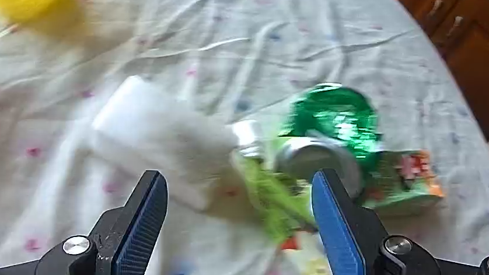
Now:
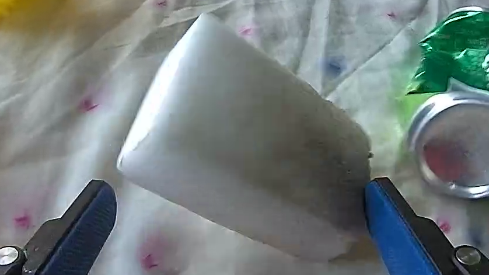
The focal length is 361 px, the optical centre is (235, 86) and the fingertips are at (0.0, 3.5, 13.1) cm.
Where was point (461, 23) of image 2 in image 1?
[324, 93]
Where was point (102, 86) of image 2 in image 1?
[96, 85]
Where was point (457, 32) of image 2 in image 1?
[320, 99]
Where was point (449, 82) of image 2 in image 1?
[306, 131]
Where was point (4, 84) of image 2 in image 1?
[30, 67]
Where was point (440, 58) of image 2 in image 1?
[304, 115]
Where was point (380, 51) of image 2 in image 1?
[277, 103]
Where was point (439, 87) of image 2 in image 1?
[299, 133]
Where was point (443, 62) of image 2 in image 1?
[306, 118]
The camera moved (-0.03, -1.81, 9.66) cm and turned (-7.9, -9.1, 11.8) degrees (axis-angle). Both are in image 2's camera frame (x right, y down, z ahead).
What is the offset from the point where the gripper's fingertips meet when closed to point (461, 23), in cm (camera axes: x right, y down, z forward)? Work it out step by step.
Same point in image 1: (324, 93)
Lens distortion: too large to triangulate
Estimated depth ≈ 14.2 cm
Right of the camera ≈ 10.5 cm
Down from the camera ≈ -2.9 cm
From the fingertips = (right, down, depth) - fingertips = (10.5, -2.9, 14.2) - (0.0, 3.5, 13.1) = (10.5, -6.4, 1.1) cm
Between the fingers? no
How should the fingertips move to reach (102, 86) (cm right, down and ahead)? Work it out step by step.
Same point in image 1: (96, 85)
Lens distortion: small
With the camera's turn undone = (96, 85) rotated by (7.9, 9.1, -11.8) degrees = (155, 58)
Disparity in x = 155 - 102 = 53 px
Pixels from centre = 155 - 235 = -80 px
Depth = (focal length × move right - pixels from centre × move ahead) / disparity = (361 × (-0.03) - (-80) × 9.66) / 53 = (-10.83 - (-772.8)) / 53 = 761.97 / 53 = 14.4 cm
Right of the camera ≈ -5.6 cm
Down from the camera ≈ 0.0 cm
From the fingertips = (right, down, depth) - fingertips = (-5.6, 0.0, 14.4) - (0.0, 3.5, 13.1) = (-5.6, -3.5, 1.3) cm
Between the fingers? no
